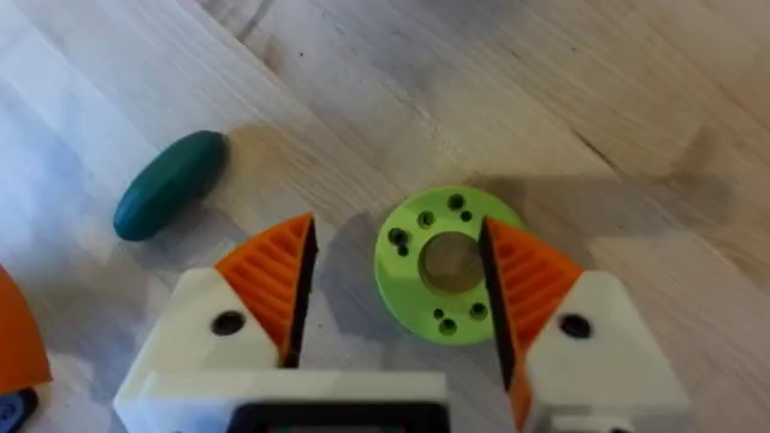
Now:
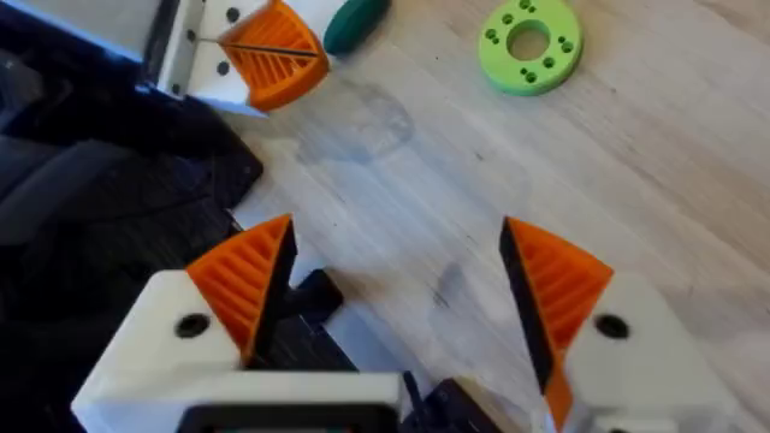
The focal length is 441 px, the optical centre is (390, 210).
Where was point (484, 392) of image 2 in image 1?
out of view
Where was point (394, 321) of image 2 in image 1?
out of view
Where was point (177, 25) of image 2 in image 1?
out of view
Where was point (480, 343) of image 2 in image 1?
out of view
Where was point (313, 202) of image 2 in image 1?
out of view
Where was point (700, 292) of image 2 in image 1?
out of view
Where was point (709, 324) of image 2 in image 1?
out of view
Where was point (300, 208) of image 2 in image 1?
out of view
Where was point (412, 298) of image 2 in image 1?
out of view
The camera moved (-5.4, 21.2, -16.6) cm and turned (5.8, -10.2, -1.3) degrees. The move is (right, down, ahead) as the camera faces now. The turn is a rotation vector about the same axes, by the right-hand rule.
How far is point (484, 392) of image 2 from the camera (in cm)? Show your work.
Match in image 1: out of view, so can't triangulate
Depth ~ 40.1 cm
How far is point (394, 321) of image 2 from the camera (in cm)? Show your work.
Match in image 1: out of view, so can't triangulate
Depth ~ 43.7 cm
